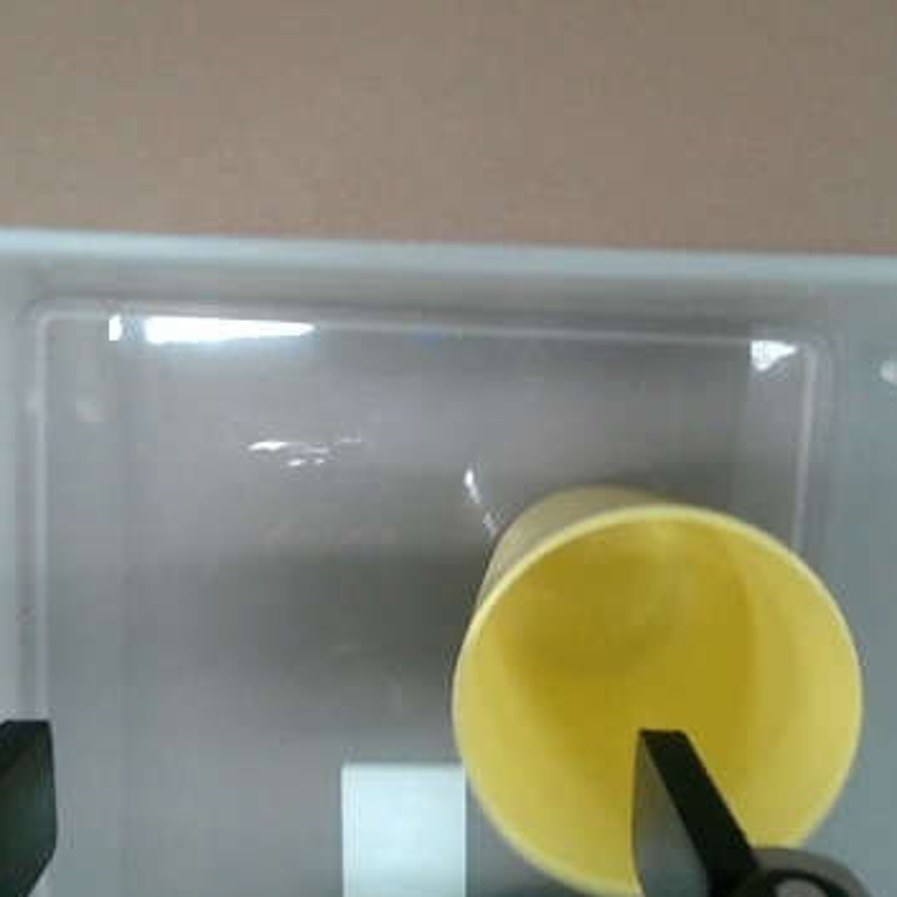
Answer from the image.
Taken left-right from the claw, the white label is located 0.8 centimeters right.
The TCP, moving up or down in the tool frame to center on the white label, needs to go 7.0 centimeters down.
Ignoring sideways offset, the white label is ahead of the fingertips along the tool axis by 11.3 centimeters.
